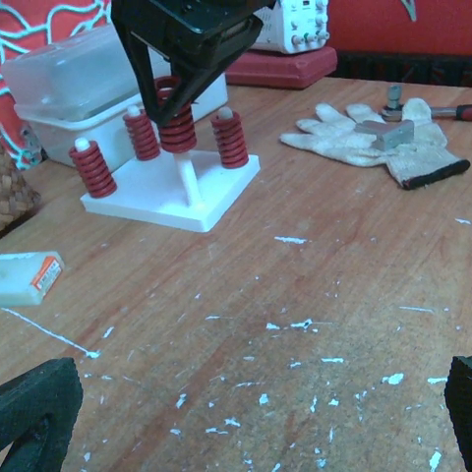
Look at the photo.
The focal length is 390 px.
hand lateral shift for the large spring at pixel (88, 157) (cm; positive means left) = 17.2
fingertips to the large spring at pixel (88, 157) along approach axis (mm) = 299
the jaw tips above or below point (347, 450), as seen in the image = above
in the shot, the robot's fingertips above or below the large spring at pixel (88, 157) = below
